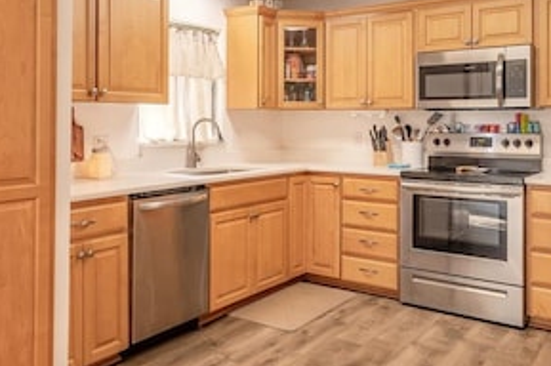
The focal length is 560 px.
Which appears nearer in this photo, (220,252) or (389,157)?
(220,252)

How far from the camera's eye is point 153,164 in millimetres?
4028

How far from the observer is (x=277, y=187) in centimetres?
424

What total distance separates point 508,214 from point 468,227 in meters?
0.27

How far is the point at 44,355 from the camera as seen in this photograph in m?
2.13

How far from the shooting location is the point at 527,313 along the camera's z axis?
3.76m

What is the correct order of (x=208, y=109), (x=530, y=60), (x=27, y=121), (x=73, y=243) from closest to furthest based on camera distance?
(x=27, y=121) < (x=73, y=243) < (x=530, y=60) < (x=208, y=109)

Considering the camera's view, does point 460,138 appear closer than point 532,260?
No

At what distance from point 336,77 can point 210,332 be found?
90.7 inches

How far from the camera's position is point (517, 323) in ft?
12.2

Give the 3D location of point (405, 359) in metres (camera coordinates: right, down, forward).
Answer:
(0.68, 0.93, 3.23)

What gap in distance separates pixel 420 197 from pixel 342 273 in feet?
2.86

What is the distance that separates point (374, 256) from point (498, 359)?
47.2 inches

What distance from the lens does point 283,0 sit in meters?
5.21

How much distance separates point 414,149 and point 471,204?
80 cm

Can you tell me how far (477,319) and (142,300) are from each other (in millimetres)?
2176

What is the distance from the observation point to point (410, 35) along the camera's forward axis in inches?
170

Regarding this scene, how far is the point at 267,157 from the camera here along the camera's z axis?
203 inches

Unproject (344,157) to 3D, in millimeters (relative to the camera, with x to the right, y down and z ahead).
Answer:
(593, -247, 5042)

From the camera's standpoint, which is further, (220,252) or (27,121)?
(220,252)

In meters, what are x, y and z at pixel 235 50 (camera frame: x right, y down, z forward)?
(-0.34, -1.11, 4.58)

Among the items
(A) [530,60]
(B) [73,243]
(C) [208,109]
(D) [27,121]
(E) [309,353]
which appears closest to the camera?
(D) [27,121]

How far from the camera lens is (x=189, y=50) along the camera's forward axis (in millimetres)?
4235
